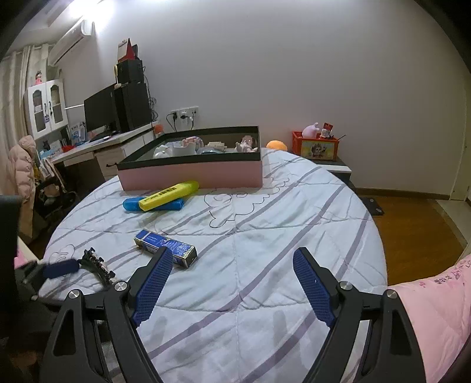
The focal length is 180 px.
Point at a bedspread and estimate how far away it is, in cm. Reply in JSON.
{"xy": [265, 224], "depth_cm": 21.2}
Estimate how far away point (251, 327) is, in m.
0.111
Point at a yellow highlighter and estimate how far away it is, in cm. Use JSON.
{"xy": [169, 194], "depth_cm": 25.3}
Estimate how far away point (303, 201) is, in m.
0.242
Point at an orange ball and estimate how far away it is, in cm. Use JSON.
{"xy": [277, 144], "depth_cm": 111.4}
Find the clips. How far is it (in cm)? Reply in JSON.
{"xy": [96, 264], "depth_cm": 15.6}
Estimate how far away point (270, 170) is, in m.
0.337
